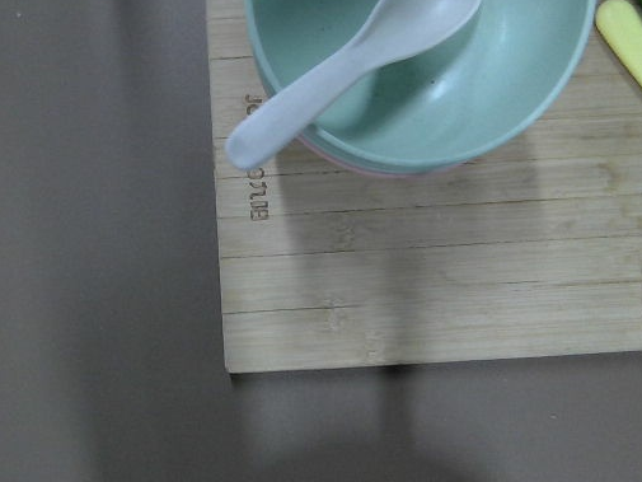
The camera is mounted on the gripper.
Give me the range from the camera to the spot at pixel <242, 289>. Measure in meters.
0.326
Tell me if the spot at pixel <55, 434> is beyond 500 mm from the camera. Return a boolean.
false
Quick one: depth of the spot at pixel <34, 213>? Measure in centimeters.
33.9
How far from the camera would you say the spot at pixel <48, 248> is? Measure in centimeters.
33.8
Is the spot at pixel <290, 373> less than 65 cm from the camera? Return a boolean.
true
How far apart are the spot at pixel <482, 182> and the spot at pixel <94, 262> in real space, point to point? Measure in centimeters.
22.5
